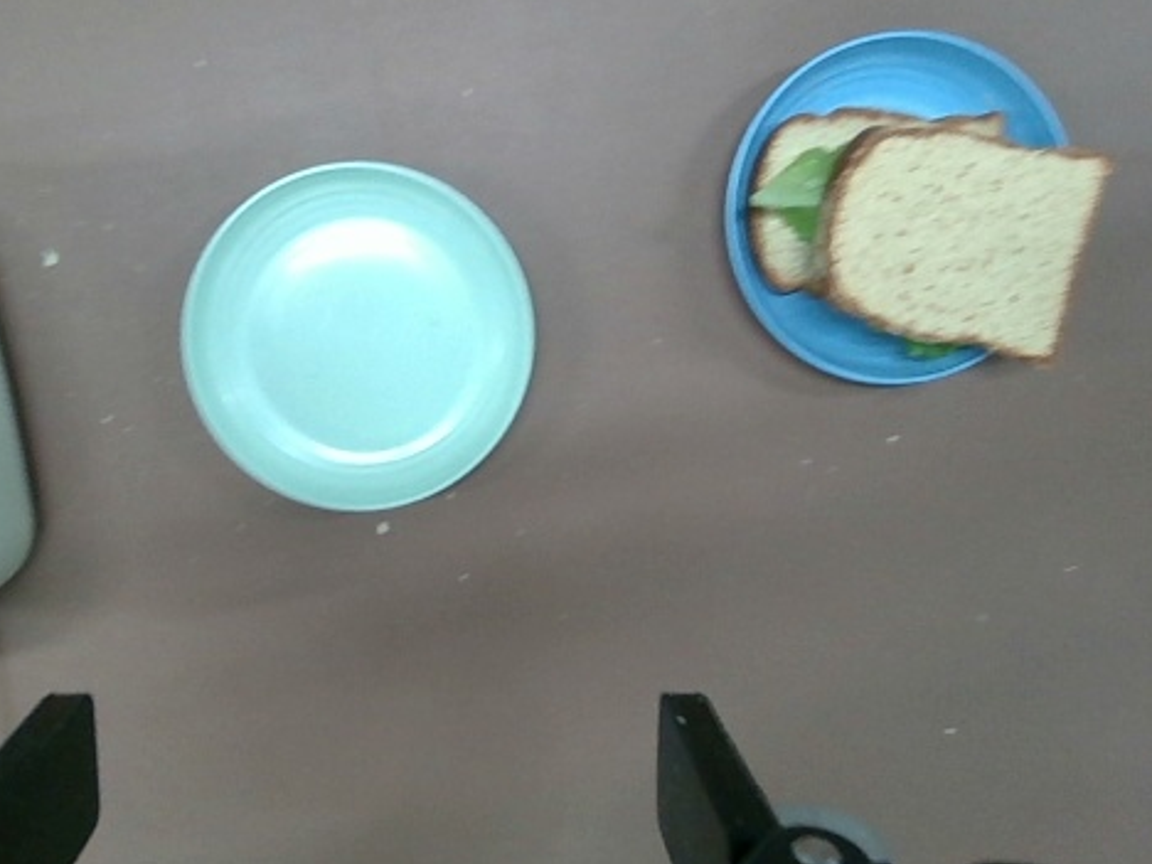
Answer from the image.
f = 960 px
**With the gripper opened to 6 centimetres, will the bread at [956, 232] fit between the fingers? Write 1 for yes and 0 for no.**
0

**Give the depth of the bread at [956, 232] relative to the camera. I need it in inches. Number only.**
19.6

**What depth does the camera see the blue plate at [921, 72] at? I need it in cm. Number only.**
55.0

